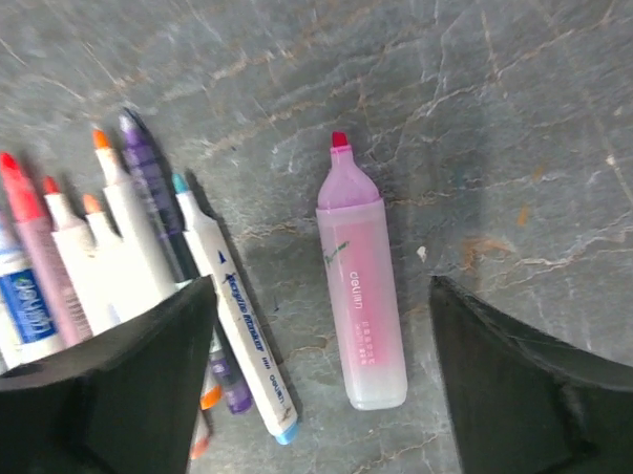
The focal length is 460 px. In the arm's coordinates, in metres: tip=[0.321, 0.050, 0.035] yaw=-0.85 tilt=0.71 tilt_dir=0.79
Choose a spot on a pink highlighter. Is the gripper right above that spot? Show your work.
Pink highlighter: pixel (351, 212)
Going straight down, the gripper lands at: (325, 275)
Offset right in the image: about 0.009 m
Offset up in the image: about 0.023 m
Image right, in the arm's axes = (cos(yaw), sin(yaw)) = (cos(-0.85), sin(-0.85)) = (0.660, -0.751)
Image up, in the arm's axes = (-sin(yaw), cos(yaw)) = (0.751, 0.660)
Move = offset right * image right + offset up * image up = 0.009 * (0.660, -0.751) + 0.023 * (0.751, 0.660) = (0.023, 0.008) m
Goal = tip + move = (0.321, 0.050) + (0.023, 0.008) = (0.344, 0.058) m
Distance to move = sqrt(0.023^2 + 0.008^2) = 0.024 m
Lined up (within 0.02 m)? 0.024 >= 0.02, so no
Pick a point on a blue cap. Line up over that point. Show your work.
Blue cap: pixel (286, 437)
Going straight down, the gripper lands at: (325, 275)
Offset right in the image: about -0.015 m
Offset up in the image: about -0.068 m
Image right, in the arm's axes = (cos(yaw), sin(yaw)) = (cos(-0.85), sin(-0.85)) = (0.660, -0.751)
Image up, in the arm's axes = (-sin(yaw), cos(yaw)) = (0.751, 0.660)
Move = offset right * image right + offset up * image up = -0.015 * (0.660, -0.751) + (-0.068) * (0.751, 0.660) = (-0.061, -0.034) m
Goal = tip + move = (0.321, 0.050) + (-0.061, -0.034) = (0.260, 0.016) m
Distance to move = sqrt((-0.061)^2 + (-0.034)^2) = 0.070 m
Lined up before the move (within 0.02 m)? 0.070 >= 0.02, so no
